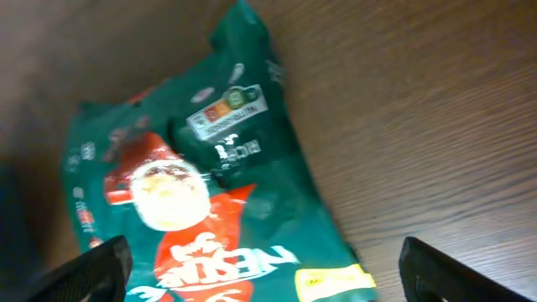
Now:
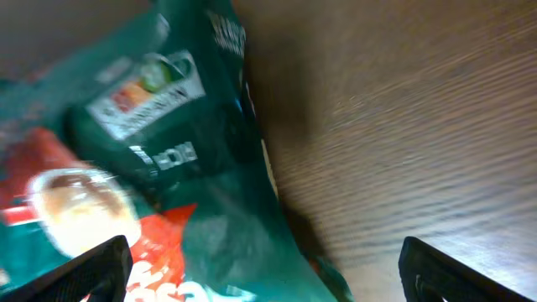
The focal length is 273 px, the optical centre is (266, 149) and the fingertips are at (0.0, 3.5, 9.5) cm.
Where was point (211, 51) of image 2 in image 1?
[270, 83]
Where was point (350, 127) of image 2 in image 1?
[358, 139]
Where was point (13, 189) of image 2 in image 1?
[120, 176]
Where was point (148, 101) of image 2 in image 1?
[230, 114]
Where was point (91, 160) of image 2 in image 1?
[182, 154]
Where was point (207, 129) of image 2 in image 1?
[269, 131]
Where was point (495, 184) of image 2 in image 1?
[468, 181]
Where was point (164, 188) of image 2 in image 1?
[230, 174]
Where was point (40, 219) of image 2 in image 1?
[134, 200]
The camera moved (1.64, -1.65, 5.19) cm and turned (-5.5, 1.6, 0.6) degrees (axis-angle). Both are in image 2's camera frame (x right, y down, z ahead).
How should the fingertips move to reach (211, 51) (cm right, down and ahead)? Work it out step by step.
In image 1: (270, 83)
Lens distortion: small
Corrected for the turn = (270, 83) rotated by (5.5, -1.6, -0.6) degrees = (262, 55)
Shift in x = 262 - 211 = 51 px
Pixels from centre = 262 - 266 = -4 px
Depth = (focal length * move right - pixels from centre * move ahead) / shift = (273 * 1.64 - (-4) * 5.19) / 51 = (447.72 - (-20.76)) / 51 = 468.48 / 51 = 9.2 cm
Right of the camera = (x - centre x) * depth / focal length = (211 - 266) * 9.2 / 273 = -1.9 cm
Down from the camera = (y - centre y) * depth / focal length = (51 - 149) * 9.2 / 273 = -3.3 cm
Offset = (right, down, depth) - fingertips = (-1.9, -3.3, 9.2) - (0.0, 3.5, 9.5) = (-1.9, -6.8, -0.3) cm
Would the fingertips close on that exact spot? no
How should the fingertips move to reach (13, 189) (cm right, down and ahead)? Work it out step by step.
In image 1: (120, 176)
Lens distortion: small
Corrected for the turn = (120, 176) rotated by (5.5, -1.6, -0.6) degrees = (111, 151)
Shift in x = 111 - 13 = 98 px
Pixels from centre = 111 - 266 = -155 px
Depth = (focal length * move right - pixels from centre * move ahead) / shift = (273 * 1.64 - (-155) * 5.19) / 98 = (447.72 - (-804.45)) / 98 = 1252.17 / 98 = 12.8 cm
Right of the camera = (x - centre x) * depth / focal length = (13 - 266) * 12.8 / 273 = -11.9 cm
Down from the camera = (y - centre y) * depth / focal length = (189 - 149) * 12.8 / 273 = 1.9 cm
Offset = (right, down, depth) - fingertips = (-11.9, 1.9, 12.8) - (0.0, 3.5, 9.5) = (-11.9, -1.6, 3.3) cm
Would the fingertips close on that exact spot? no
